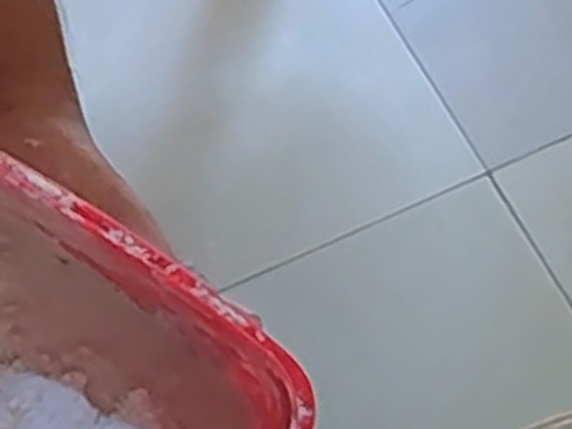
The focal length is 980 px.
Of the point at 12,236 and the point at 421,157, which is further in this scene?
the point at 421,157

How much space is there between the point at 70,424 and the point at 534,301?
94.4 cm

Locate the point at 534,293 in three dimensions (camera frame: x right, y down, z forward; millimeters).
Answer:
(290, 94, 1168)

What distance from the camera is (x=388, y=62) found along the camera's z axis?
1.293m

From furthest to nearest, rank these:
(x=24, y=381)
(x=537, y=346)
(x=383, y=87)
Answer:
(x=383, y=87) > (x=537, y=346) > (x=24, y=381)

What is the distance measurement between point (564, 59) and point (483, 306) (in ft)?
1.530

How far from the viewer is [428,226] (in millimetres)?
1218

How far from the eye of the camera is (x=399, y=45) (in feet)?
4.244

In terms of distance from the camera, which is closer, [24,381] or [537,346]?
[24,381]

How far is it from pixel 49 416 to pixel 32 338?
29 mm

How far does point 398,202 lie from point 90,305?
3.106 ft

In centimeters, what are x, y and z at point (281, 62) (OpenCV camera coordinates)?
(-0.7, -20.5, 134.0)

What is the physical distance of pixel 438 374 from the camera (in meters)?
1.180

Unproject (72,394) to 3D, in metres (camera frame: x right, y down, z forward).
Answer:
(-0.067, 0.056, 0.300)

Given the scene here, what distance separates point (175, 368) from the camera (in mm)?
309

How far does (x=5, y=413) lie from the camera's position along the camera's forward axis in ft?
0.959

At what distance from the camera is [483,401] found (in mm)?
1154

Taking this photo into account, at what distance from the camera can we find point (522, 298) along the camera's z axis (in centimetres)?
117.0

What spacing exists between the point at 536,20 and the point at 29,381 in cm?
128.2

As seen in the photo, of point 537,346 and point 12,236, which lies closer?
point 12,236

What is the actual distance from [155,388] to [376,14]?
1.068 meters

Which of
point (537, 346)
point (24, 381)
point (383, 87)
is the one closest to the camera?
point (24, 381)

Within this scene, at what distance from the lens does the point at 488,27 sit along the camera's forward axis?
148.0cm
